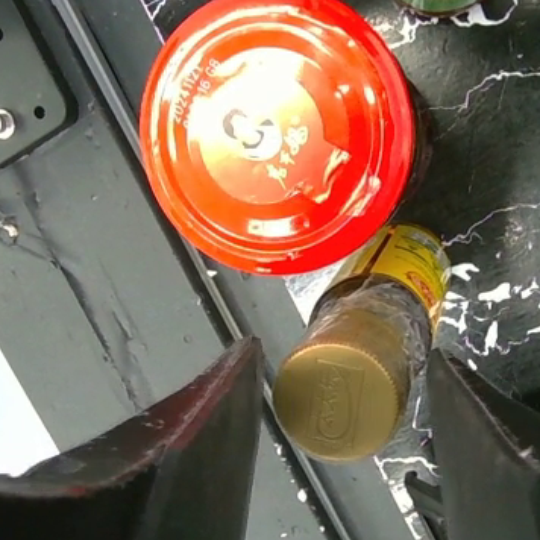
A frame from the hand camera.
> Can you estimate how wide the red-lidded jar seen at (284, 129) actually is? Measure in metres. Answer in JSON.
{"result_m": 0.065}
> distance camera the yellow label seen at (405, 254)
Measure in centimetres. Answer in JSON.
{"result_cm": 20.5}
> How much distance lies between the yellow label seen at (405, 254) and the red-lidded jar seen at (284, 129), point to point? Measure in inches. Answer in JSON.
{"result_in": 3.3}
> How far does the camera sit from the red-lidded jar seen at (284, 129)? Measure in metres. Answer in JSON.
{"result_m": 0.132}
